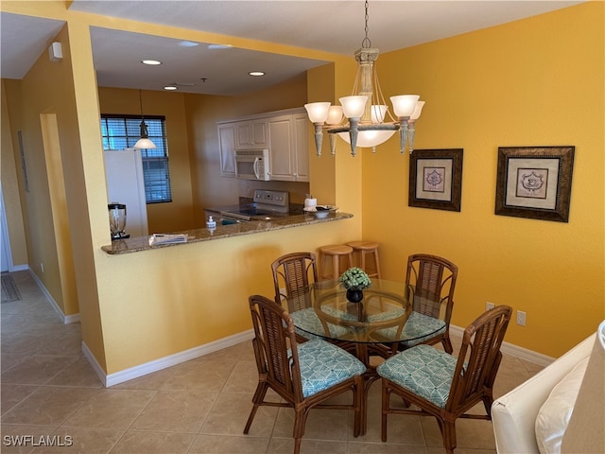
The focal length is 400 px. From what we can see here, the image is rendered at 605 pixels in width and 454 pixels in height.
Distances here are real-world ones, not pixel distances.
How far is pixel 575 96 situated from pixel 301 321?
2.36 m

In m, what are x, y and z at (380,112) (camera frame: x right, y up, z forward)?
(0.45, 0.66, 2.32)

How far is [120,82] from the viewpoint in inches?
182

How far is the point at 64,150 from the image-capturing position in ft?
10.0

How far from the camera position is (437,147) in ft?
11.6

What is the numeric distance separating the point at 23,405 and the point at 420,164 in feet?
11.9

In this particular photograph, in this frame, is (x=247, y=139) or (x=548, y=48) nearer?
(x=548, y=48)

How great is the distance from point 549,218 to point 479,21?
4.99ft

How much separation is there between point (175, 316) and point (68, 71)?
193 centimetres

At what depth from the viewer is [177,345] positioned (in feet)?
10.8

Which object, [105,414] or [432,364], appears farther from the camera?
[105,414]

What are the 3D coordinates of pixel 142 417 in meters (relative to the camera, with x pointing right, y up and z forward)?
(-1.05, -1.25, 2.63)

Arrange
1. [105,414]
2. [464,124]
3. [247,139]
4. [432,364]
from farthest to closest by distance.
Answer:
[247,139] → [464,124] → [105,414] → [432,364]

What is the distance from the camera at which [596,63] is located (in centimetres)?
258

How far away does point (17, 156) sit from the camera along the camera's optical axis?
557 cm

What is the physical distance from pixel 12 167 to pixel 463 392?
6.50 meters

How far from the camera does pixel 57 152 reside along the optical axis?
3781mm

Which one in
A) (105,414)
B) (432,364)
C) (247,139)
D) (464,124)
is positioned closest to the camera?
(432,364)

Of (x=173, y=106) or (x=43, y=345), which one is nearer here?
(x=43, y=345)

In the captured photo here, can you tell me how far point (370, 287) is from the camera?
2898mm

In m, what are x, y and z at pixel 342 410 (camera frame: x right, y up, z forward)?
(0.27, -1.22, 2.67)

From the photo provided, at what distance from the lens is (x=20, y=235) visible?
19.8 ft

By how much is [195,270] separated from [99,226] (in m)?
0.81
